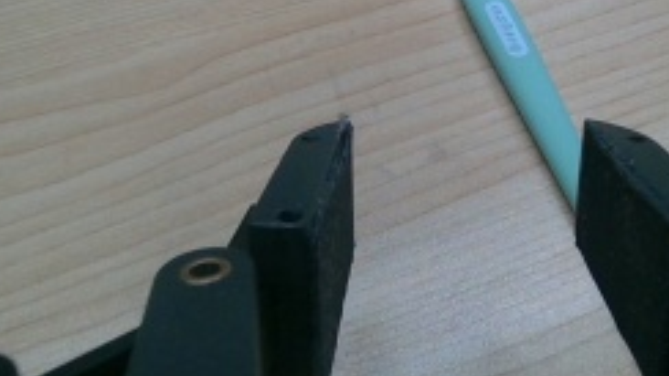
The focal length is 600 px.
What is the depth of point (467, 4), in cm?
19.9
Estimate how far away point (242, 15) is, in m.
0.203
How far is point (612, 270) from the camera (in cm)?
9.1
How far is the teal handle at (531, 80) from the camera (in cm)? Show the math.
Real size ~ 1.3 cm
Edge pixels: (508, 93), (546, 72)
Size in pixels = sqrt((546 - 508)**2 + (93 - 72)**2) = 43 px
Depth = focal length * real size / size in pixels = 600 * 1.3 / 43 = 18.1 cm
